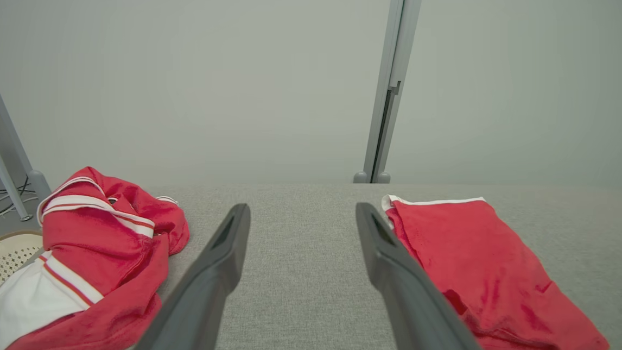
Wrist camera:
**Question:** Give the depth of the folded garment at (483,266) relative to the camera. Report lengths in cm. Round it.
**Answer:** 24 cm

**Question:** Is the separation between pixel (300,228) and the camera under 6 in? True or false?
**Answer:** False

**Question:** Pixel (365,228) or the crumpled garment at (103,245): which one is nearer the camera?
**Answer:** Pixel (365,228)

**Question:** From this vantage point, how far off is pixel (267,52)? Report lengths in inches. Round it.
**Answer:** 26 in

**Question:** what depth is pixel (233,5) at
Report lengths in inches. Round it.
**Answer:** 24 in

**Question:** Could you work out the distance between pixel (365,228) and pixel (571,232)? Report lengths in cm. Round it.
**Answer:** 45 cm

